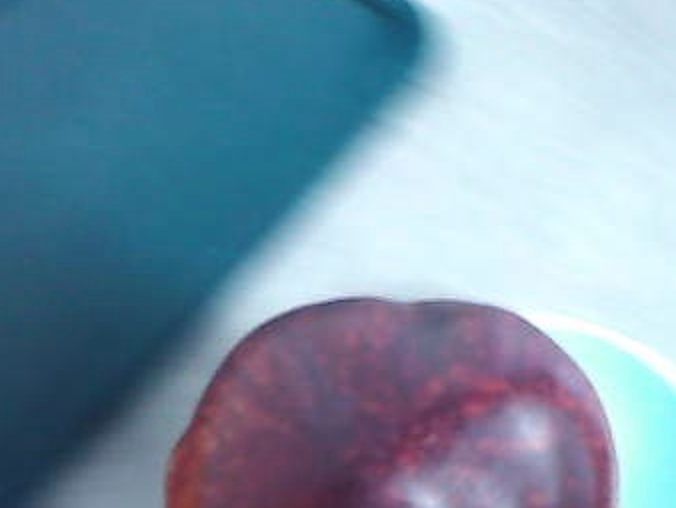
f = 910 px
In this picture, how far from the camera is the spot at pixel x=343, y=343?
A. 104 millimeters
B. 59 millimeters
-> A. 104 millimeters
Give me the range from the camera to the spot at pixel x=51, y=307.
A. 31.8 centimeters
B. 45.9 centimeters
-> A. 31.8 centimeters
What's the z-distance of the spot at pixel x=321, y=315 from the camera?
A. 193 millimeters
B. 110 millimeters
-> B. 110 millimeters
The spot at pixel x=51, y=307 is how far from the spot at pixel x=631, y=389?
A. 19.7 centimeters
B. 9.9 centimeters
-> A. 19.7 centimeters
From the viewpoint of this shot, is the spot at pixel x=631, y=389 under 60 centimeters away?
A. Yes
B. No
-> A. Yes
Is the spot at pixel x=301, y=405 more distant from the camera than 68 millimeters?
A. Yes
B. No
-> A. Yes
